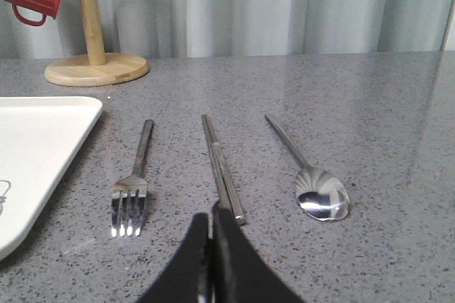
**Quick sanity check: is the spoon at pixel [322, 194] closer than 28 cm to the end effector tips? True or false?**
true

**What's the approach-axis offset to the tray at pixel [21, 141] from the fingertips (cm)?**
around 24 cm

**Looking at the image, is the tray at pixel [21, 141] situated on the gripper's left or right?**
left

